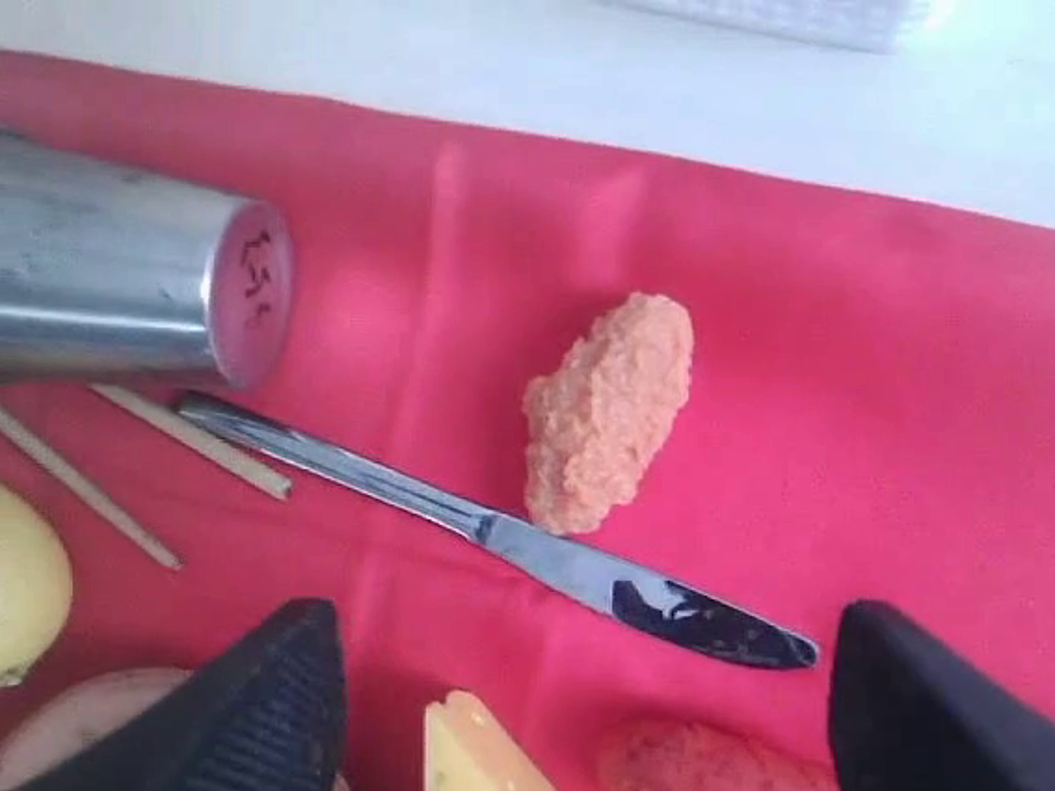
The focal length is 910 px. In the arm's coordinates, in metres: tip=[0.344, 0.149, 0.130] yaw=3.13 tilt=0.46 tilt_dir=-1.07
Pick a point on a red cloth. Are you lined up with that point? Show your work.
Red cloth: at (933, 417)
Going straight down, the gripper lands at: (692, 548)
Error right in the picture ≈ 0.064 m
Error up in the picture ≈ 0.037 m
Picture right, in the arm's axes = (cos(yaw), sin(yaw)) = (cos(3.13), sin(3.13)) = (-1.000, 0.012)
Picture up, in the arm's axes = (-sin(yaw), cos(yaw)) = (-0.012, -1.000)
Move = error right * picture right + error up * picture up = 0.064 * (-1.000, 0.012) + 0.037 * (-0.012, -1.000) = (-0.064, -0.036) m
Target = tip + move = (0.344, 0.149) + (-0.064, -0.036) = (0.280, 0.113) m
Length of the move = sqrt((-0.064)^2 + (-0.036)^2) = 0.073 m
Lined up (within 0.02 m)? 0.073 >= 0.02, so no
